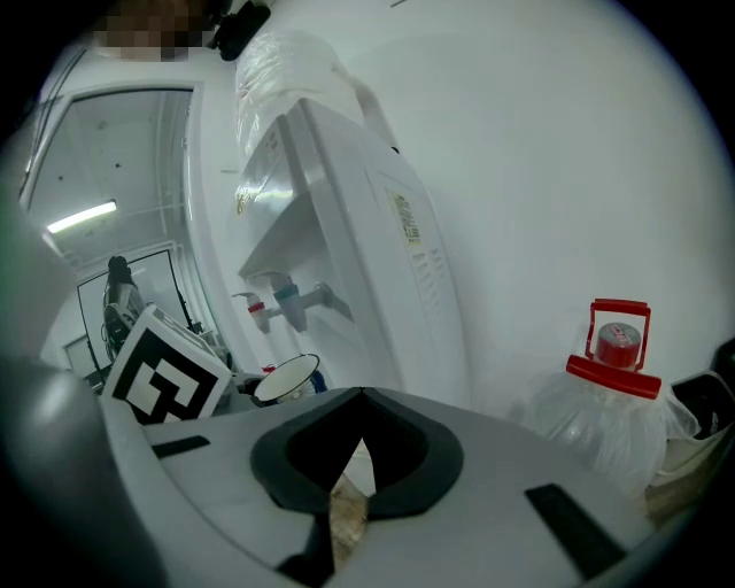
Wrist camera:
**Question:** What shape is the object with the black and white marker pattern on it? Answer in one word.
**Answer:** Cube

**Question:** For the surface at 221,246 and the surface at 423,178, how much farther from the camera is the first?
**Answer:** ~29.6 cm

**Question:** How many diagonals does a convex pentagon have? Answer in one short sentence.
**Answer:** A convex pentagon has five diagonals.

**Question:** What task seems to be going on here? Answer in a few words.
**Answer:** Possibly getting water from a dispenser

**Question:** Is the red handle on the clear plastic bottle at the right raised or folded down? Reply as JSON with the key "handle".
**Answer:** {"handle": "raised"}

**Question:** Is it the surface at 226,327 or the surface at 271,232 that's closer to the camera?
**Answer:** The surface at 271,232

